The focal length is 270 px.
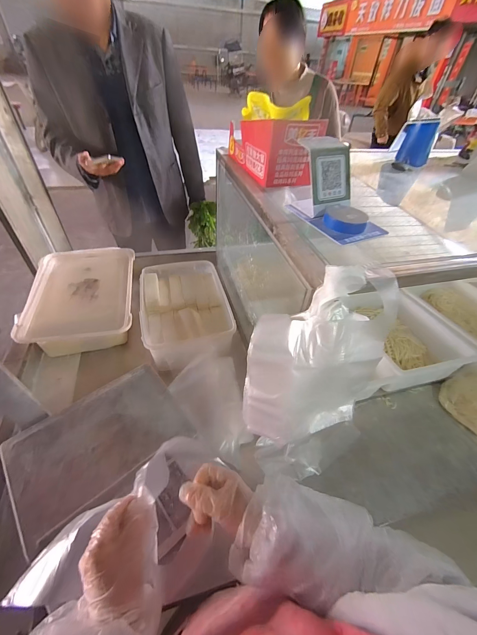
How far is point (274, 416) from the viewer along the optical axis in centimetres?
44.9

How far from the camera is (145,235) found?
131.3 centimetres

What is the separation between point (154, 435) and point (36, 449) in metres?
0.21

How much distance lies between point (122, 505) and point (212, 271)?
0.73 metres

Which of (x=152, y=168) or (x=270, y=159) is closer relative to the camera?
(x=270, y=159)

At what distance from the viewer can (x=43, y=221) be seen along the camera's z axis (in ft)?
3.18

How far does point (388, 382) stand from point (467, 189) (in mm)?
708

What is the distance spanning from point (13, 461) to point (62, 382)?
0.27 meters

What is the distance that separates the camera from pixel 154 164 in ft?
3.54

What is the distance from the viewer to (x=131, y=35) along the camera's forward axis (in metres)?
0.90

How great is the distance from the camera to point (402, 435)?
0.70 meters

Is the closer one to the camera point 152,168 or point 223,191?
point 223,191

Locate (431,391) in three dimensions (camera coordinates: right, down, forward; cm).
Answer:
(56.1, 21.5, 77.5)

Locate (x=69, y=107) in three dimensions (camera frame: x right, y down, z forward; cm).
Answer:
(-61.7, -76.9, 97.6)

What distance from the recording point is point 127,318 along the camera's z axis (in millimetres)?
702

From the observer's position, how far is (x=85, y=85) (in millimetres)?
931

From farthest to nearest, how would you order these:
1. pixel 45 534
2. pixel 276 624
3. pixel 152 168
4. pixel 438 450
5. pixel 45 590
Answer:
pixel 152 168 → pixel 438 450 → pixel 45 534 → pixel 45 590 → pixel 276 624

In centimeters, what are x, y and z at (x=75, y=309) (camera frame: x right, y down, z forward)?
(-44.6, -2.2, 73.3)

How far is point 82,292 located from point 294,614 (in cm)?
81.2

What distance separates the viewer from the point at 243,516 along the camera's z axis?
0.30m

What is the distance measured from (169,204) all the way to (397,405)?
117.7 centimetres

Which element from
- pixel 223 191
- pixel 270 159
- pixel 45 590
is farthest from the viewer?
pixel 223 191
